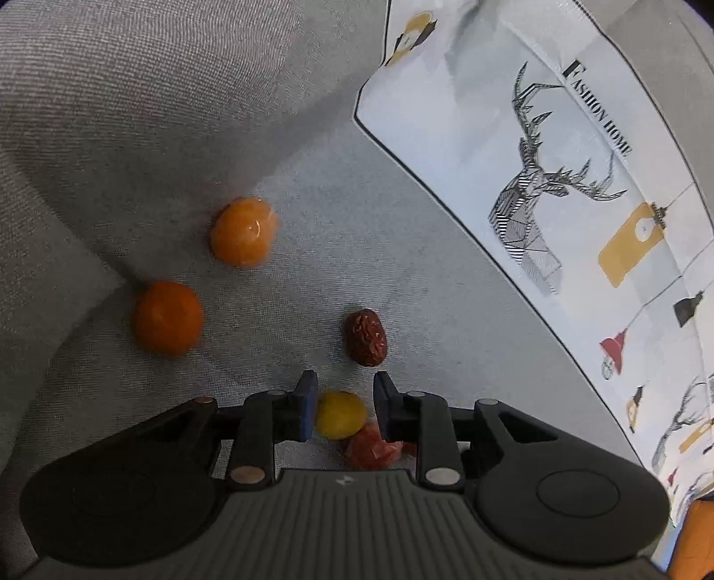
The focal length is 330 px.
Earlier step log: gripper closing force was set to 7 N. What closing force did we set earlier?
7 N
Quick one: depth of the point at 401,232 (cm)? Digits only.
24.1
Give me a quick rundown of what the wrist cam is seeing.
A black two-jaw gripper is over a grey fabric surface with several small round or oval fruit-like items in orange, yellow, red and dark red. A white cloth printed with a geometric deer and other small designs lies along the right side.
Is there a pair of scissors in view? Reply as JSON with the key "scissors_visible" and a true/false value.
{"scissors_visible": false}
